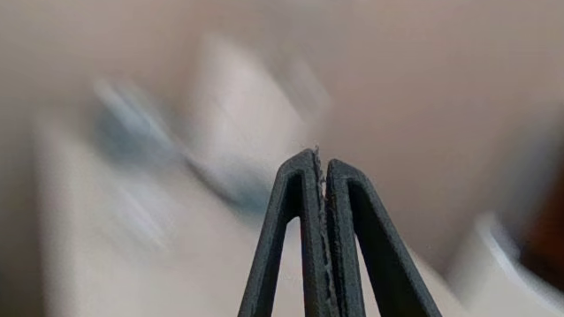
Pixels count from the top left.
In this photo, of pixel x=135, y=160 and pixel x=74, y=215, the more distant one is pixel x=135, y=160.
Pixel x=194, y=65 sits 1.3 m from the camera.
The scene depth at pixel x=87, y=252 is 0.7 m.
